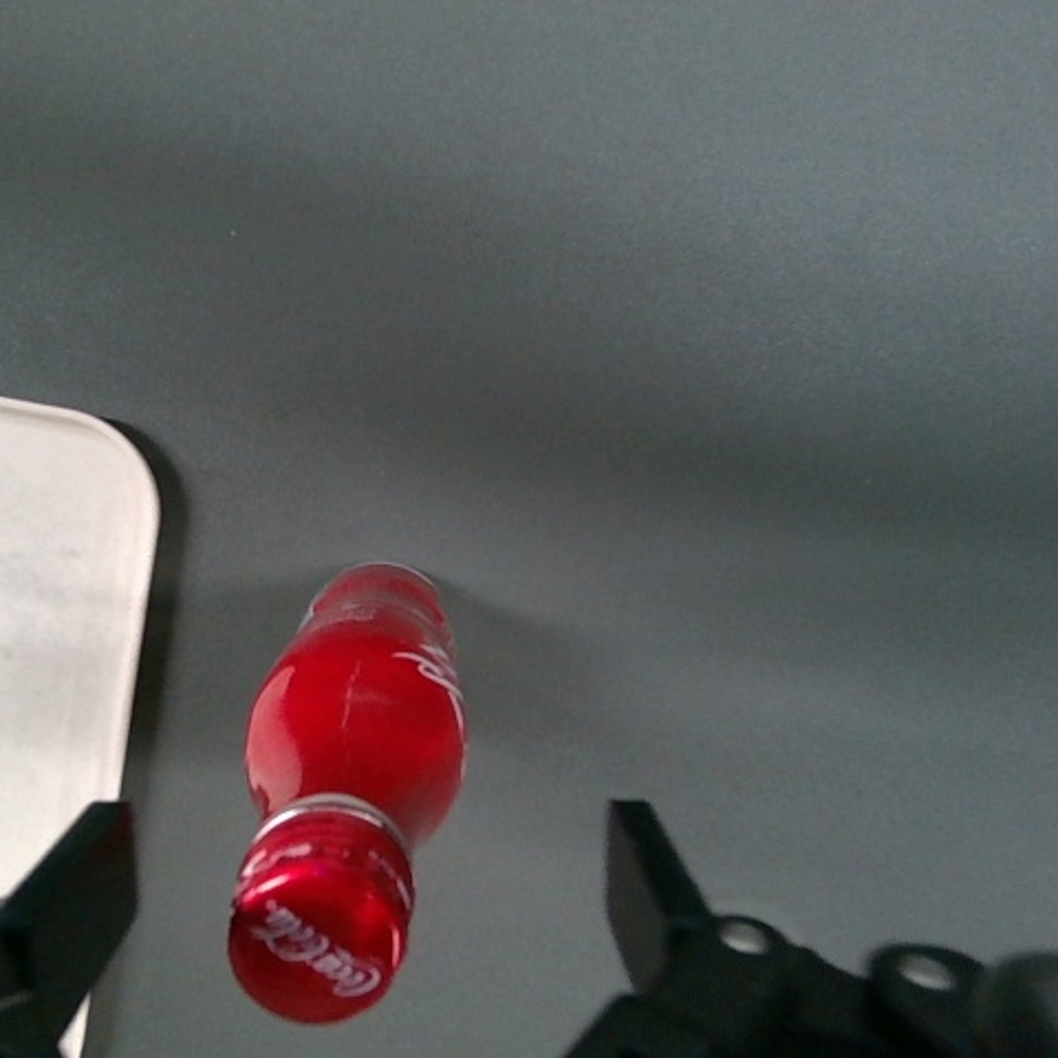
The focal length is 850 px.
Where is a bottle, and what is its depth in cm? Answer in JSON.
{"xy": [355, 728], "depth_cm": 16.1}
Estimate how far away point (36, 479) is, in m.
0.289
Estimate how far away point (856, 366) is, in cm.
29.2
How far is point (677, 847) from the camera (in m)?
0.311
